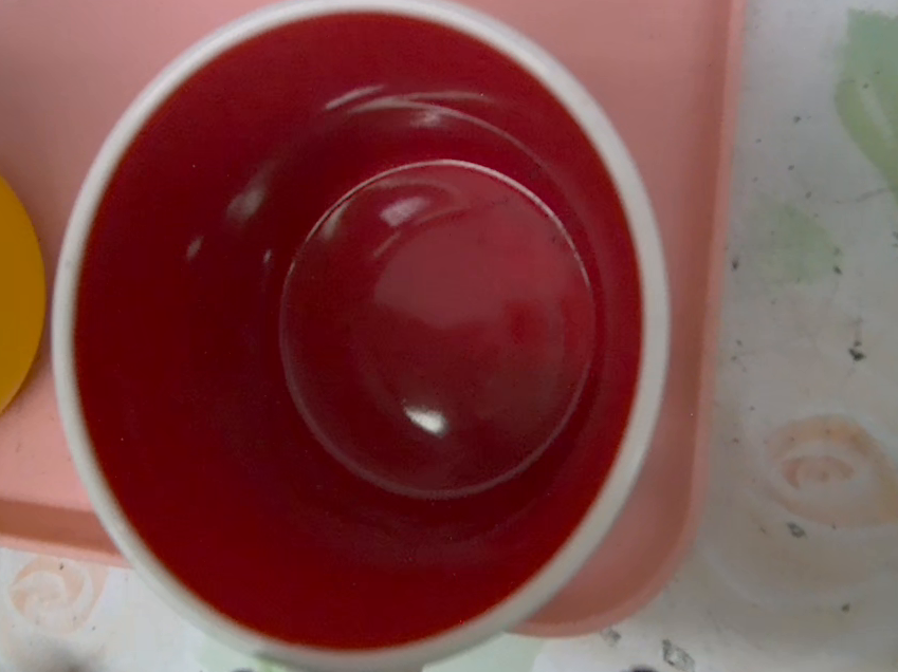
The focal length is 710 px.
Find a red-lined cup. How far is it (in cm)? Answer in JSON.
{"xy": [358, 315], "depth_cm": 16.6}
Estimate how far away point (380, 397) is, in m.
0.17
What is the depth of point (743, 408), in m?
0.17
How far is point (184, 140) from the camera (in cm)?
11.2
